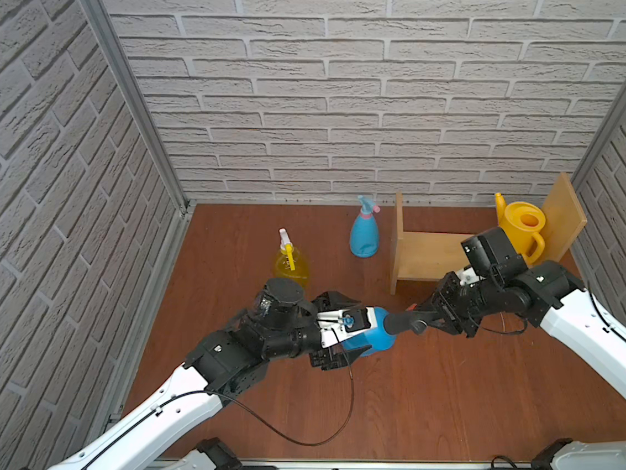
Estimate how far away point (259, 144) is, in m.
1.103
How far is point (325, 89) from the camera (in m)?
0.979
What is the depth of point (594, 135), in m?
1.070
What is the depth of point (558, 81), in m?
0.964
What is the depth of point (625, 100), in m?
0.963
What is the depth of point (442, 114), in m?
1.035
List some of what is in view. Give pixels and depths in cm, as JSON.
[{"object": "small blue spray bottle", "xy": [363, 238], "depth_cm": 105.4}]
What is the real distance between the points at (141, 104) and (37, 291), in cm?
51.7
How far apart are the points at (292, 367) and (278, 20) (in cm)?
75.8
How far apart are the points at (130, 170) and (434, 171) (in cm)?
81.4
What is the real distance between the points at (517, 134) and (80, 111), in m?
1.028
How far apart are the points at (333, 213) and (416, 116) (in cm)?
37.3
